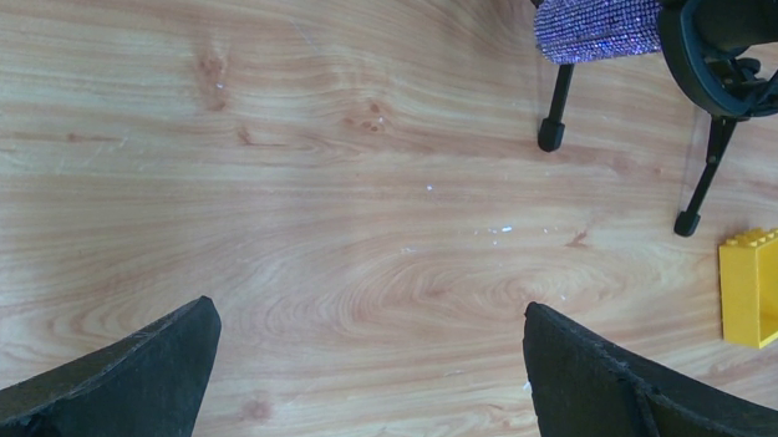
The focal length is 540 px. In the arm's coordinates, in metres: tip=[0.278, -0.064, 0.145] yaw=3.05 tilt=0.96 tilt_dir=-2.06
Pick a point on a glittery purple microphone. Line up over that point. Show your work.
Glittery purple microphone: pixel (594, 19)
Spot straight below the gripper: (230, 274)
Offset right in the image ≈ 0.128 m
Offset up in the image ≈ 0.116 m
Image right, in the arm's axes = (cos(yaw), sin(yaw)) = (cos(3.05), sin(3.05)) = (-0.996, 0.091)
Image up, in the arm's axes = (-sin(yaw), cos(yaw)) = (-0.091, -0.996)
Move = offset right · image right + offset up · image up = 0.128 · (-0.996, 0.091) + 0.116 · (-0.091, -0.996) = (-0.138, -0.104) m
Target = tip + move = (0.278, -0.064) + (-0.138, -0.104) = (0.140, -0.168) m
Distance to move = √((-0.138)² + (-0.104)²) = 0.173 m
Already lined up (within 0.02 m)? 0.173 ≥ 0.02, so no
